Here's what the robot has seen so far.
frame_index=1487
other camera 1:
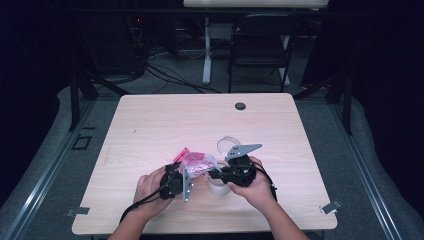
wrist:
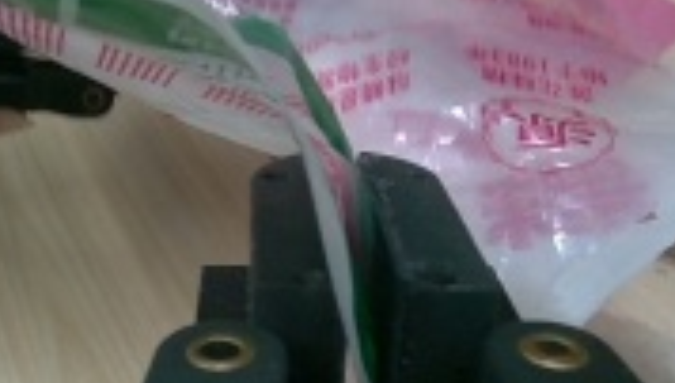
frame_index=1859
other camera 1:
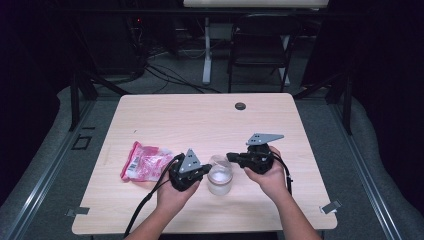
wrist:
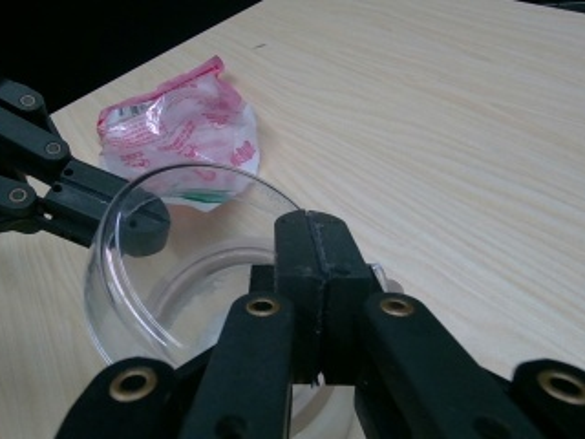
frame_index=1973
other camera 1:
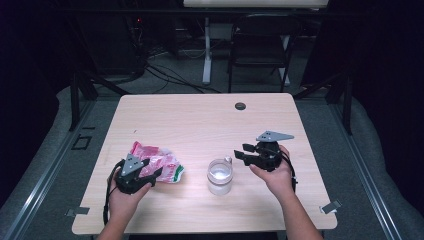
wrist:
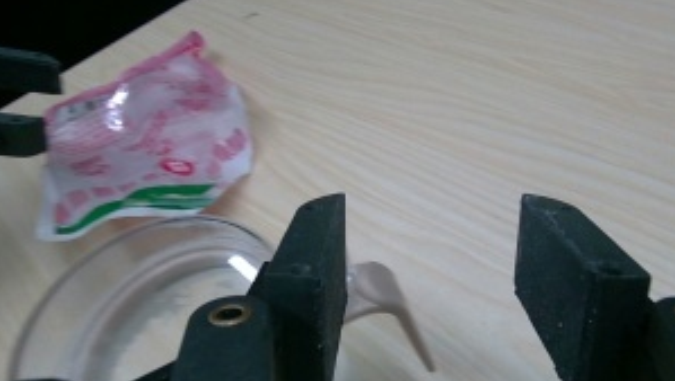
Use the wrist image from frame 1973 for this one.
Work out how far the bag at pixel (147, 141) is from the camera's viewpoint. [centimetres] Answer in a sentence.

From where the picture was taken, the bag at pixel (147, 141) is about 35 cm away.

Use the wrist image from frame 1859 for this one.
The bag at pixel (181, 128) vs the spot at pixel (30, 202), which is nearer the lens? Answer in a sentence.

For the bag at pixel (181, 128) versus the spot at pixel (30, 202), closer to the camera is the spot at pixel (30, 202).

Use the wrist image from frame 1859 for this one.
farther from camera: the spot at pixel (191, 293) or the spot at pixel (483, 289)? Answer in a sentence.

Of the pair the spot at pixel (191, 293) and the spot at pixel (483, 289), the one farther out is the spot at pixel (483, 289).

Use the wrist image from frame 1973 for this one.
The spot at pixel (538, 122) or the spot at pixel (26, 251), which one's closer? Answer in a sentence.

Comparing the spot at pixel (26, 251) with the spot at pixel (538, 122), the nearer to the camera is the spot at pixel (538, 122).

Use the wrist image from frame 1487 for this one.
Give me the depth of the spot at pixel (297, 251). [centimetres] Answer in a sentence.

The spot at pixel (297, 251) has a depth from the camera of 8 cm.

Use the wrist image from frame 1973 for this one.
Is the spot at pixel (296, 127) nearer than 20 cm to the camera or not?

no

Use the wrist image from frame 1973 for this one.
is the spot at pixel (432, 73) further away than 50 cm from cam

no

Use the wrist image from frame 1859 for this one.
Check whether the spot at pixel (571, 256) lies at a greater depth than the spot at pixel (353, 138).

no

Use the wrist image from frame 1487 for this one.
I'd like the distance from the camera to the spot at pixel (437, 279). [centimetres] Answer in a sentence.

The estimated depth of the spot at pixel (437, 279) from the camera is 8 cm.

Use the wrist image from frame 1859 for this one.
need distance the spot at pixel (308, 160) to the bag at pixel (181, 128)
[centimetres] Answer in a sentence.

The vector from the spot at pixel (308, 160) to the bag at pixel (181, 128) has a length of 11 cm.

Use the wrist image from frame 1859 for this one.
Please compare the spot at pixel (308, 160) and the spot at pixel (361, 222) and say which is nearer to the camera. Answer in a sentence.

Depth-wise, of the spot at pixel (308, 160) and the spot at pixel (361, 222), the nearer is the spot at pixel (361, 222).

